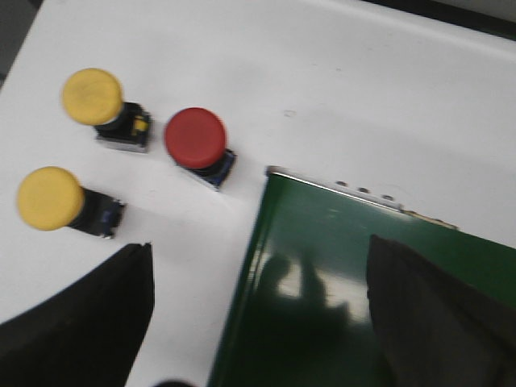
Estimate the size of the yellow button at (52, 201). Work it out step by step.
True size ≈ 3.8 cm
Edges: (27, 176), (71, 220)
Apparent size = √((71 − 27)² + (220 − 176)²) = 62 px
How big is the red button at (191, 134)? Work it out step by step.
True size ≈ 3.9 cm
Edges: (173, 116), (217, 160)
Apparent size = √((217 − 173)² + (160 − 116)²) = 62 px
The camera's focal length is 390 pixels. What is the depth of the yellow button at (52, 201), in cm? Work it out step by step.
Distance from the camera = focal length × true size ÷ apparent size = 390 × 3.8 ÷ 62 = 23.9 cm
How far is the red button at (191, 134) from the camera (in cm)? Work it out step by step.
Distance from the camera = focal length × true size ÷ apparent size = 390 × 3.9 ÷ 62 = 24.5 cm
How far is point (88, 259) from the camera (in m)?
0.298
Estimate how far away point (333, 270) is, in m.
0.225
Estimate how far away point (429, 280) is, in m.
0.089
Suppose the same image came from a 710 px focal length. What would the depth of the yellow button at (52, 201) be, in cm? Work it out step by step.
Distance from the camera = focal length × true size ÷ apparent size = 710 × 3.8 ÷ 62 = 43.5 cm
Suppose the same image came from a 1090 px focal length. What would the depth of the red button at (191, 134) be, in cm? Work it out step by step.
Distance from the camera = focal length × true size ÷ apparent size = 1090 × 3.9 ÷ 62 = 68.6 cm
